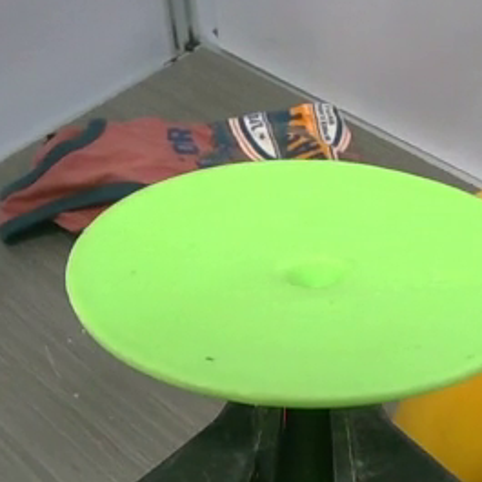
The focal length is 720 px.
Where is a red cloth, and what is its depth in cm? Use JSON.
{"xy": [99, 162], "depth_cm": 64.8}
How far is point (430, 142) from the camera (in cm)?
76.3
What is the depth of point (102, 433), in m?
0.541
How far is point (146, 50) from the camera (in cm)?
89.5
